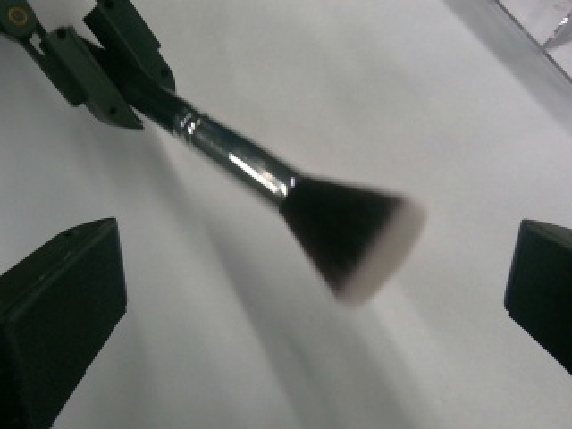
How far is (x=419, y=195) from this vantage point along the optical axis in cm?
17.8

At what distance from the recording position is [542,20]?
213 mm

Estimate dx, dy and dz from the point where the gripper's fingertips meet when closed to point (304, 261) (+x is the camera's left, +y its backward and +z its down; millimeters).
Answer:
(-2, -55, 14)

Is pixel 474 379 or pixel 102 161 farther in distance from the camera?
pixel 102 161

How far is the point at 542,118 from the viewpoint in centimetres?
19.3

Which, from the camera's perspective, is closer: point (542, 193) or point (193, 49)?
point (542, 193)

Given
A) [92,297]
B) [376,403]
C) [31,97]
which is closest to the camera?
[92,297]

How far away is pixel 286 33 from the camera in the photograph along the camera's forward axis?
0.21m

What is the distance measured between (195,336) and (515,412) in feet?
0.41

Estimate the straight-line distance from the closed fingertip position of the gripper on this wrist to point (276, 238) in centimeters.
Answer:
6.0

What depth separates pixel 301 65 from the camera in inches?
8.08

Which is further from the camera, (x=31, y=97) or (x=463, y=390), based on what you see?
(x=31, y=97)

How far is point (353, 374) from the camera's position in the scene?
15.2cm

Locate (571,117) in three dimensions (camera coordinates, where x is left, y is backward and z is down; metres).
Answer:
(-0.140, -0.193, -0.048)

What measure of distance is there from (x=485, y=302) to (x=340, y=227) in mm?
99

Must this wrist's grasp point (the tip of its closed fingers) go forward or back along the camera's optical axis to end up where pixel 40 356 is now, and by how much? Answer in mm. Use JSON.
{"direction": "back", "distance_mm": 55}

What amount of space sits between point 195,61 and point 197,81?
13 millimetres

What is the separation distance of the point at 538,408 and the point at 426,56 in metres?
0.17

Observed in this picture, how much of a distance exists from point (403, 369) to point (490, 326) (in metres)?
0.04

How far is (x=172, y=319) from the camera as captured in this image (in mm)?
159

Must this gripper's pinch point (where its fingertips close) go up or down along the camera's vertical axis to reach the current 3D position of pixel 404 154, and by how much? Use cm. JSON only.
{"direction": "up", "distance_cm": 3.5}

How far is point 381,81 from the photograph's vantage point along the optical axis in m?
0.20

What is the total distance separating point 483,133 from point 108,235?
17.8 cm

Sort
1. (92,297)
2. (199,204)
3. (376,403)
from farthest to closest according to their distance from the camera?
1. (199,204)
2. (376,403)
3. (92,297)

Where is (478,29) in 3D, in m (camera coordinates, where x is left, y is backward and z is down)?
(-0.105, -0.213, -0.101)

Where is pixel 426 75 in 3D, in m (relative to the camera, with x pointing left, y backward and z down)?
(-0.073, -0.202, -0.072)

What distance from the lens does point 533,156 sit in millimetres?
185
